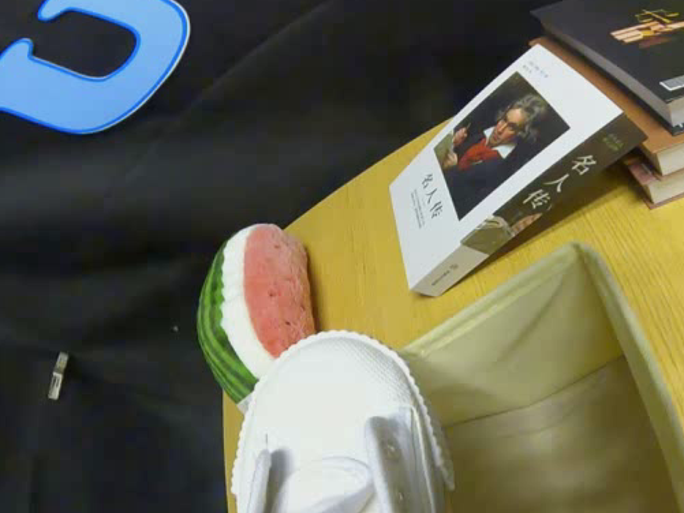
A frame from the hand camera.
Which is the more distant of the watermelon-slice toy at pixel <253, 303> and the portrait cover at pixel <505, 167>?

watermelon-slice toy

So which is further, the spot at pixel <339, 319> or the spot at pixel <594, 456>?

spot at pixel <339, 319>

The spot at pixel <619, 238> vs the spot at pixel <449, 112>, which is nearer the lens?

spot at pixel <619, 238>

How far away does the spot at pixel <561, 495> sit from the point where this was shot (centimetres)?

24.6

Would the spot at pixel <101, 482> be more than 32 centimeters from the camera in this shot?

Yes.

